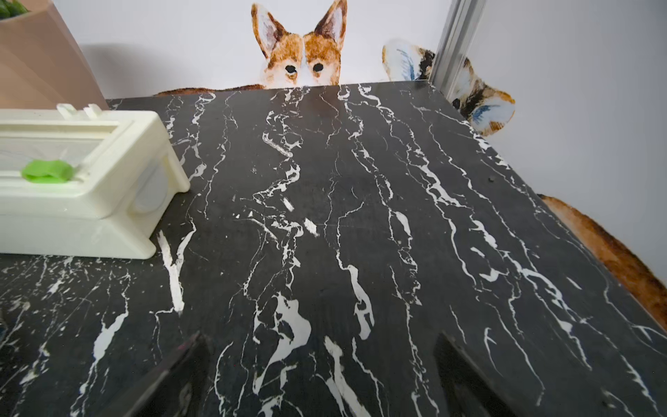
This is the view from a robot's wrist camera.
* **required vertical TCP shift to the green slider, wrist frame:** Up: 0.044 m.
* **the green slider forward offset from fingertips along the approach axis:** 0.065 m.
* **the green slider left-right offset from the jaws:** Left: 0.155 m.
